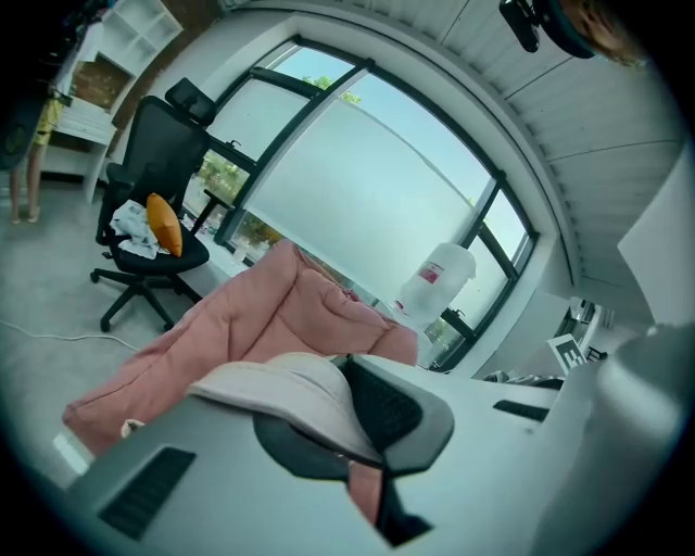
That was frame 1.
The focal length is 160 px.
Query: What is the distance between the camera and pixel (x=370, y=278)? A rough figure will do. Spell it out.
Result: One hundred fifty centimetres.
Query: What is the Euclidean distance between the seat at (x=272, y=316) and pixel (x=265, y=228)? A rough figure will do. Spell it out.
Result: One hundred twelve centimetres.
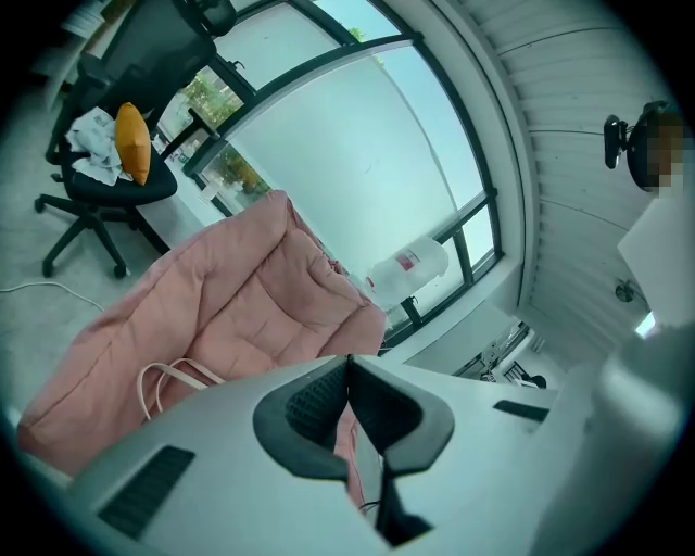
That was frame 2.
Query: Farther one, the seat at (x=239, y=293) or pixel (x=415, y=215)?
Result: Pixel (x=415, y=215).
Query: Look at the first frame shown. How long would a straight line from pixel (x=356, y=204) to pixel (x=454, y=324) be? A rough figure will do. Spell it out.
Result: One hundred sixty centimetres.
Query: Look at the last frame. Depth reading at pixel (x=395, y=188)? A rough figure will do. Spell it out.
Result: One hundred thirty-two centimetres.
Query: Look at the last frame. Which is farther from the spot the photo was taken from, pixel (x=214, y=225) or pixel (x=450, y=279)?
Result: Pixel (x=450, y=279).
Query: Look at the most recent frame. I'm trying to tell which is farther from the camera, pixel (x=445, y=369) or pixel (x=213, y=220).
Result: Pixel (x=445, y=369).
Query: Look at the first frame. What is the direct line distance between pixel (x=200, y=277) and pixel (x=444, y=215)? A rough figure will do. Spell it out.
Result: Two hundred sixteen centimetres.
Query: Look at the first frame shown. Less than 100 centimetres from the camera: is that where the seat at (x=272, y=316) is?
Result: Yes.
